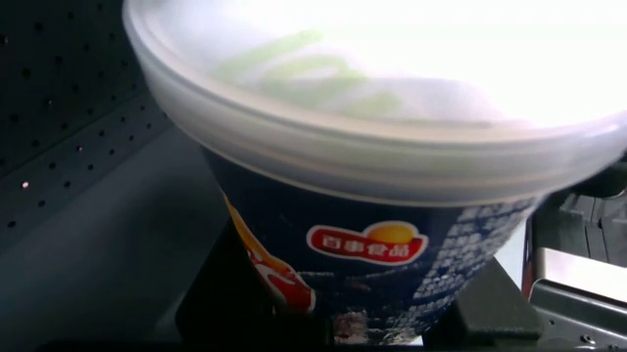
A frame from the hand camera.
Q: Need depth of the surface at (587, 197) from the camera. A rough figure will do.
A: 43cm
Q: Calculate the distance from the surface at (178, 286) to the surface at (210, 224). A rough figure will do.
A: 6cm
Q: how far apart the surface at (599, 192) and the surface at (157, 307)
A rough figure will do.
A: 53cm
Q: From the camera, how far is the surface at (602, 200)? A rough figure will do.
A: 43cm
